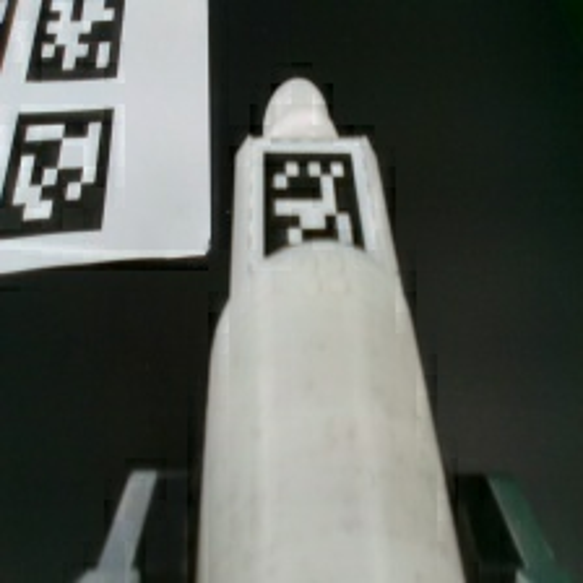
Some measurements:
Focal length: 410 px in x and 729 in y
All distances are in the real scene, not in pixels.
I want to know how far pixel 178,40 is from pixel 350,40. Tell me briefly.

Somewhere around 10.2 centimetres.

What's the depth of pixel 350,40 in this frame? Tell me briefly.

About 25.1 centimetres.

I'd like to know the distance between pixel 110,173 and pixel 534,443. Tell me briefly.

Straight line: 20.2 centimetres.

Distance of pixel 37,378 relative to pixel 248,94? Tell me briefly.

It comes to 12.8 centimetres.

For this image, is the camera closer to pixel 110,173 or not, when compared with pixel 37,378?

nope

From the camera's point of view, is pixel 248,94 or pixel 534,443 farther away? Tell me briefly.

I'd go with pixel 248,94.

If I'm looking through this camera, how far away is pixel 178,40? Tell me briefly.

Estimated at 23.6 centimetres.

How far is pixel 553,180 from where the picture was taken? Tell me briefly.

About 22.3 centimetres.

